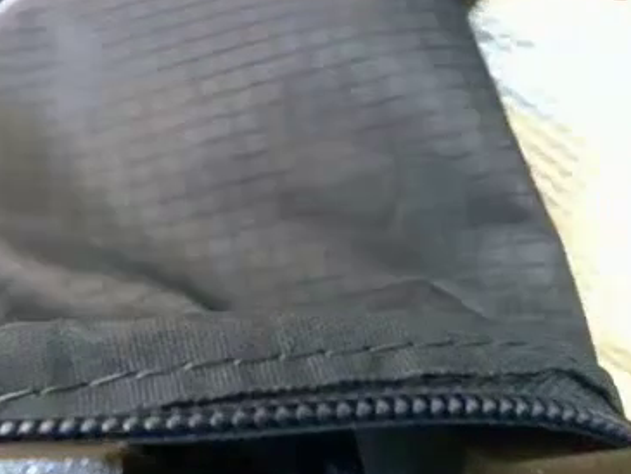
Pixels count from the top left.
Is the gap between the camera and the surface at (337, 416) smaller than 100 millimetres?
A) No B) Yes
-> B)
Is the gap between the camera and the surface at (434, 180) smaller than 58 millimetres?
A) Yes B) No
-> B)
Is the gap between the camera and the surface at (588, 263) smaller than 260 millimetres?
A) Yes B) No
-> A)
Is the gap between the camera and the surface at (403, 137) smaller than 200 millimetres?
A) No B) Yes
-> B)
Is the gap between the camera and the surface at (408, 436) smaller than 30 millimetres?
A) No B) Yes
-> A)
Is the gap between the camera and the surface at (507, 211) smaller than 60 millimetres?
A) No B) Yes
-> A)
